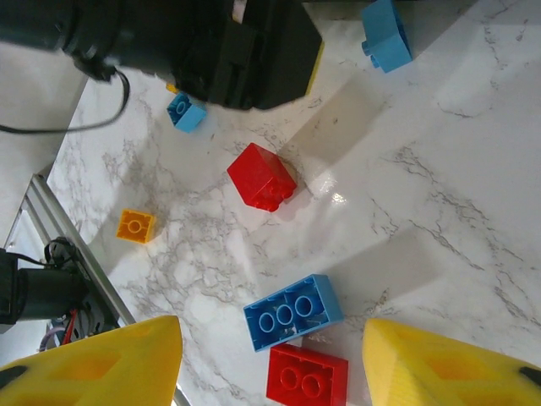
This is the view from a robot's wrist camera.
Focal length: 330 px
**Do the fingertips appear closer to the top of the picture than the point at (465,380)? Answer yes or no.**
Yes

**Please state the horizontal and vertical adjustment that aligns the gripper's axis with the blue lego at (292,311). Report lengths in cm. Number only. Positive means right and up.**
[+1.2, -8.1]

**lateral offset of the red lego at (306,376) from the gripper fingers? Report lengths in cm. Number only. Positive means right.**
+2.1

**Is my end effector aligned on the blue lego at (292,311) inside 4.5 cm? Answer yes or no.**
No

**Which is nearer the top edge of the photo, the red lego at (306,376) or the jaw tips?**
The jaw tips

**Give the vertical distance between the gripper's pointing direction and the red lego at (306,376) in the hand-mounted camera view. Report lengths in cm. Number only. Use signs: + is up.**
-10.8

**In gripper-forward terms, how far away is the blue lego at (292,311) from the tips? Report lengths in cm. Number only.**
9.8

